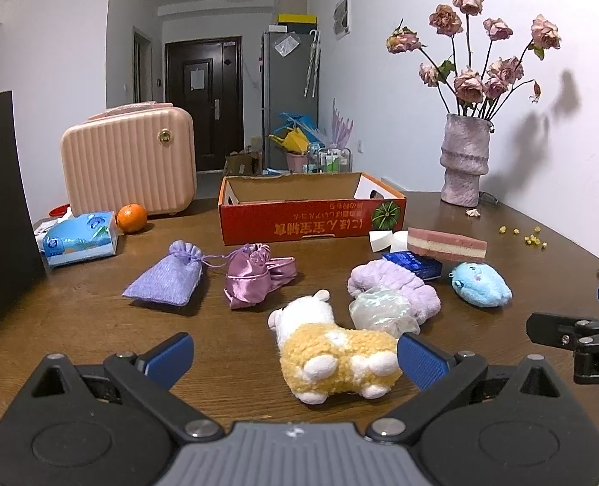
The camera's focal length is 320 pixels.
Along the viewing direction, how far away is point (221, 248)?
0.528 m
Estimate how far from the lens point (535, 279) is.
0.432 m
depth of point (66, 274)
0.433 m
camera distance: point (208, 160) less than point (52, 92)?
no
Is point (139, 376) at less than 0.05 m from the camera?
no
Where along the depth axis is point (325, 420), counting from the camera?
0.230 m
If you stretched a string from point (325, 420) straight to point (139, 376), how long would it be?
0.197 m
